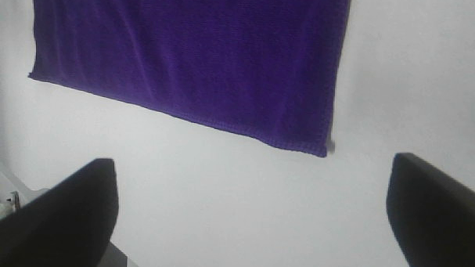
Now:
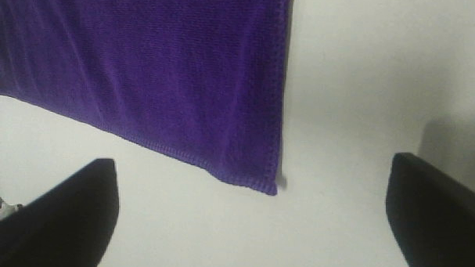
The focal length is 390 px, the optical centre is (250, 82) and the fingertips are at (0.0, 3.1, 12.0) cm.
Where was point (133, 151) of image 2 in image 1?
[181, 127]
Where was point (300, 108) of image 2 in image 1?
[353, 81]
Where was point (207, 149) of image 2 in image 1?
[260, 121]
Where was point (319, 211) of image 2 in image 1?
[364, 170]
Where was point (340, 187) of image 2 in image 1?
[386, 147]
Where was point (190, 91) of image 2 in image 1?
[247, 70]
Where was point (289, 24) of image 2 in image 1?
[349, 9]
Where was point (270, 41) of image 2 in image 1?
[330, 23]
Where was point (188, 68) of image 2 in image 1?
[247, 49]
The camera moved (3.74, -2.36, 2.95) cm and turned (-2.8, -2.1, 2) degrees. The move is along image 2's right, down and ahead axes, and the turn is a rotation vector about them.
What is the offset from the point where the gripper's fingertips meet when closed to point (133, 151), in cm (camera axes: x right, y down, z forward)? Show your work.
In image 1: (181, 127)
Lens distortion: small
Corrected for the turn = (181, 127) rotated by (2.8, 2.1, -2) degrees = (197, 110)
Disparity in x = 197 − 133 = 64 px
Pixels from centre = 197 − 250 = -53 px
Depth = (focal length × move right − pixels from centre × move ahead) / disparity = (390 × 3.74 − (-53) × 2.95) / 64 = (1458.6 − (-156.35)) / 64 = 1614.95 / 64 = 25.2 cm
Right of the camera = (x − centre x) × depth / focal length = (133 − 250) × 25.2 / 390 = -7.6 cm
Down from the camera = (y − centre y) × depth / focal length = (151 − 82) × 25.2 / 390 = 4.5 cm
Offset = (right, down, depth) − fingertips = (-7.6, 4.5, 25.2) − (0.0, 3.1, 12.0) = (-7.6, 1.4, 13.2) cm
Between the fingers? no
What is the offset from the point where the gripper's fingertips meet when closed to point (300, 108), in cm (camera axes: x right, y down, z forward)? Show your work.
In image 1: (353, 81)
Lens distortion: small
Corrected for the turn = (353, 81) rotated by (2.8, 2.1, -2) degrees = (368, 58)
Disparity in x = 368 − 300 = 68 px
Pixels from centre = 368 − 250 = 118 px
Depth = (focal length × move right − pixels from centre × move ahead) / disparity = (390 × 3.74 − 118 × 2.95) / 68 = (1458.6 − 348.1) / 68 = 1110.5 / 68 = 16.3 cm
Right of the camera = (x − centre x) × depth / focal length = (300 − 250) × 16.3 / 390 = 2.1 cm
Down from the camera = (y − centre y) × depth / focal length = (108 − 82) × 16.3 / 390 = 1.1 cm
Offset = (right, down, depth) − fingertips = (2.1, 1.1, 16.3) − (0.0, 3.1, 12.0) = (2.1, -2.0, 4.3) cm
Between the fingers? no
